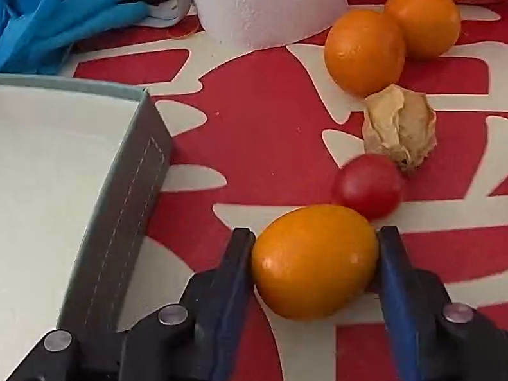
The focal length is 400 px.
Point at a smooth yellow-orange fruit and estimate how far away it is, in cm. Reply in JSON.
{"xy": [314, 259], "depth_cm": 9.7}
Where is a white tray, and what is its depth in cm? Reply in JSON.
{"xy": [0, 205], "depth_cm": 14.0}
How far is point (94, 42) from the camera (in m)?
0.201
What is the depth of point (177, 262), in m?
0.129
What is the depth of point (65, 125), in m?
0.157
